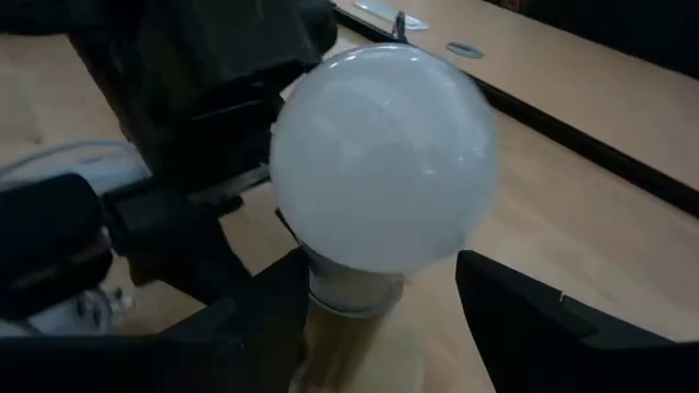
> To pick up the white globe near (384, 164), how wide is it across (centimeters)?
I'd put it at 5.4 centimetres.
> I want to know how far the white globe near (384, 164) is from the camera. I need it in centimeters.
Estimated at 7.8 centimetres.
